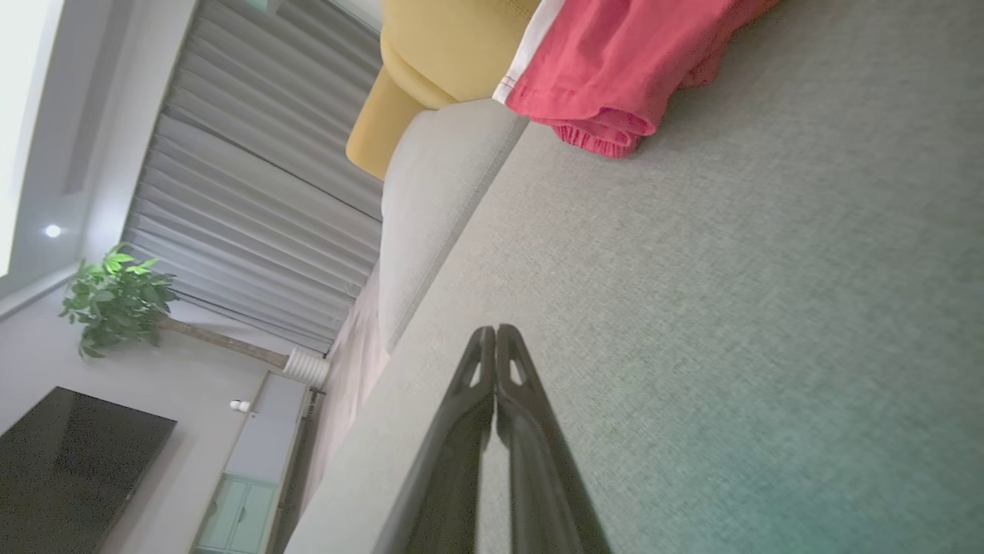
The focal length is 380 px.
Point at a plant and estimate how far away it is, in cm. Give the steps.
Location: (116, 301)
Opposite edges: (96, 357), (137, 260)
Apparent span = sqrt((137 - 96)**2 + (357 - 260)**2) = 105 px
Real span ~ 79.8 cm
Depth = focal length * real span / apparent span = 380 * 79.8 / 105 = 288.8 cm
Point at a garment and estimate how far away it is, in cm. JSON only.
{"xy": [616, 70], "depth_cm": 18.2}
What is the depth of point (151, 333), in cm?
302.2
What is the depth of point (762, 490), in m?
0.114
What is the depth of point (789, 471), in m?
0.110
